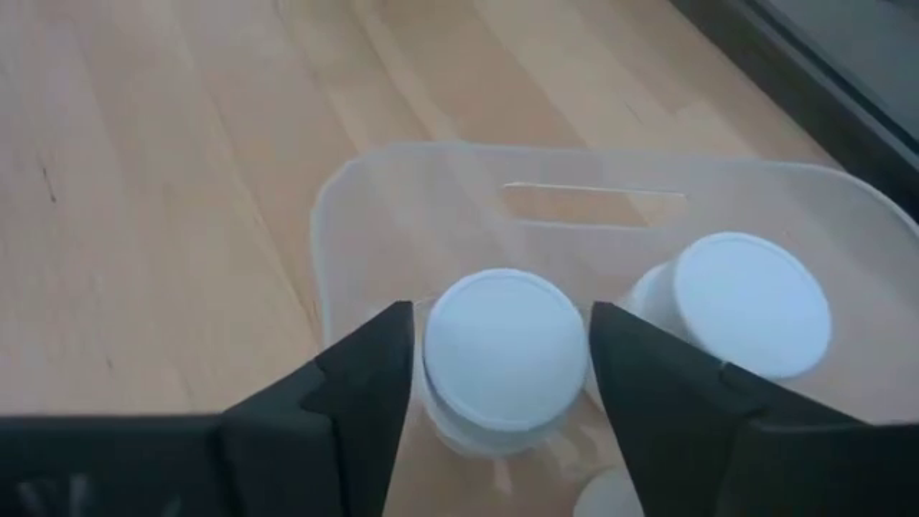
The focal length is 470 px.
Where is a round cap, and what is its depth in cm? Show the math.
Pixel: (506, 336)
Endpoints: (424, 349), (586, 349)
Apparent size = 586 - 424 = 162 px
True size ~ 3.4 cm
Depth = focal length * true size / apparent size = 470 * 3.4 / 162 = 9.9 cm
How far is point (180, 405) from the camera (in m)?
0.161
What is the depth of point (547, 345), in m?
0.099
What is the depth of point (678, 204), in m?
0.200
